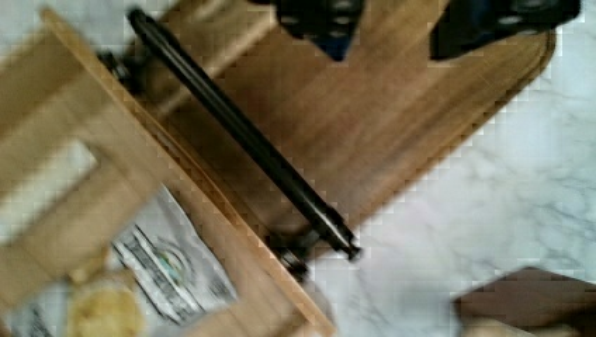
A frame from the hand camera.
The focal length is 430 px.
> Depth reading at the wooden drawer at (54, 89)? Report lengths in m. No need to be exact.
0.43
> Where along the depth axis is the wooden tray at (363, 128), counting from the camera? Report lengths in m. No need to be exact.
0.44
